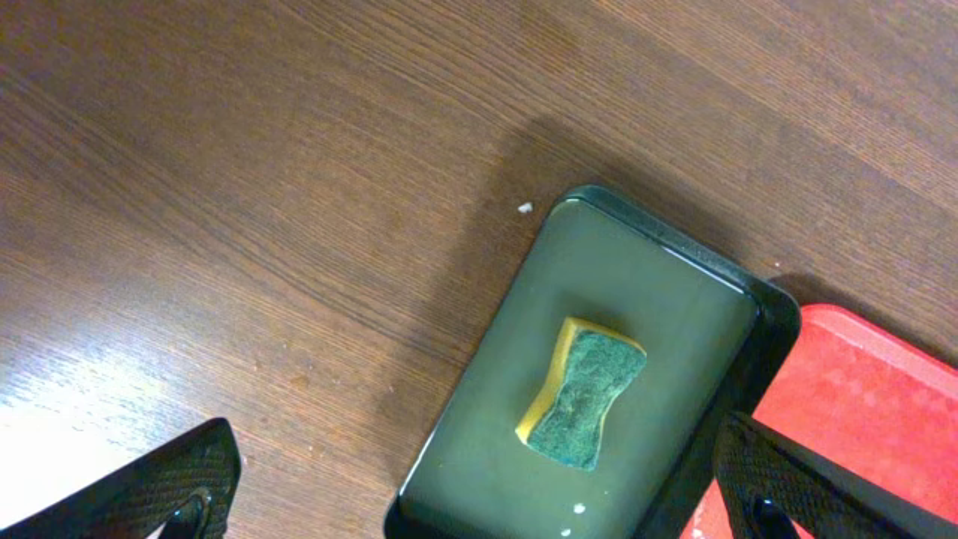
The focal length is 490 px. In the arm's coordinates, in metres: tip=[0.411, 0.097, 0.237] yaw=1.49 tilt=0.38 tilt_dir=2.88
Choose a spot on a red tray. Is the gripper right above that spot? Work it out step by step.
Red tray: pixel (859, 399)
Spot straight below the gripper: (454, 290)
Error right in the picture ≈ 0.312 m
Error up in the picture ≈ -0.085 m
Picture right, in the arm's axes = (cos(yaw), sin(yaw)) = (cos(1.49), sin(1.49)) = (0.081, 0.997)
Picture up, in the arm's axes = (-sin(yaw), cos(yaw)) = (-0.997, 0.081)
Move = error right × picture right + error up × picture up = 0.312 × (0.081, 0.997) + (-0.085) × (-0.997, 0.081) = (0.110, 0.304) m
Target = tip + move = (0.411, 0.097) + (0.110, 0.304) = (0.521, 0.401) m
Distance to move = √(0.110² + 0.304²) = 0.323 m
Lined up (within 0.02 m)? 0.323 ≥ 0.02, so no
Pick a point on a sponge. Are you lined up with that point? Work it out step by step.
Sponge: pixel (596, 366)
Spot straight below the gripper: (454, 290)
Error right in the picture ≈ 0.094 m
Error up in the picture ≈ -0.048 m
Picture right, in the arm's axes = (cos(yaw), sin(yaw)) = (cos(1.49), sin(1.49)) = (0.081, 0.997)
Picture up, in the arm's axes = (-sin(yaw), cos(yaw)) = (-0.997, 0.081)
Move = error right × picture right + error up × picture up = 0.094 × (0.081, 0.997) + (-0.048) × (-0.997, 0.081) = (0.055, 0.090) m
Target = tip + move = (0.411, 0.097) + (0.055, 0.090) = (0.466, 0.187) m
Distance to move = √(0.055² + 0.090²) = 0.105 m
Lined up (within 0.02 m)? 0.105 ≥ 0.02, so no
